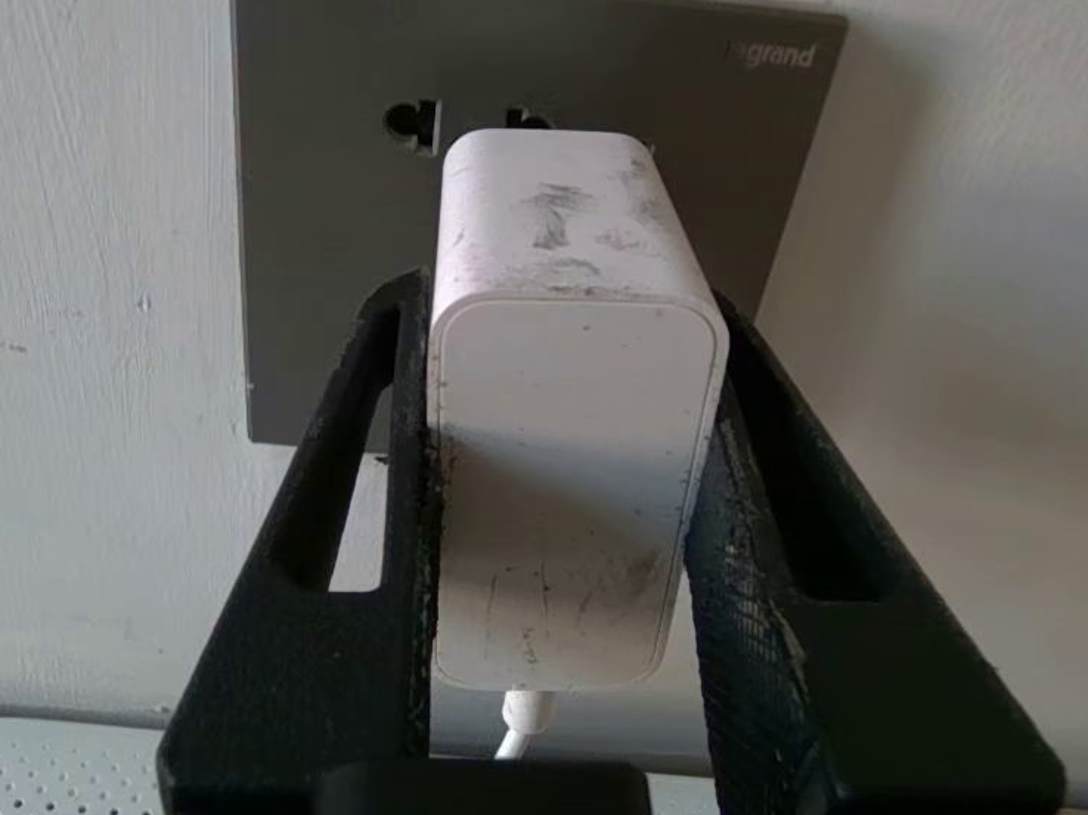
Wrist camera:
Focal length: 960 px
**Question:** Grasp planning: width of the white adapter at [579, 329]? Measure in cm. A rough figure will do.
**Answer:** about 3 cm

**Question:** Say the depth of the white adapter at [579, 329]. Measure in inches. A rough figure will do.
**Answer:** about 4 in

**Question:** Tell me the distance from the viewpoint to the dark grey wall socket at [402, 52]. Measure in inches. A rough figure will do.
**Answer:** about 5 in

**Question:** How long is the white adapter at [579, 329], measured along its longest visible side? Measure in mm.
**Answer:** about 69 mm

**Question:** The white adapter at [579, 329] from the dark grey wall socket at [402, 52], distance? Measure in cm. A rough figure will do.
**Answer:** about 7 cm

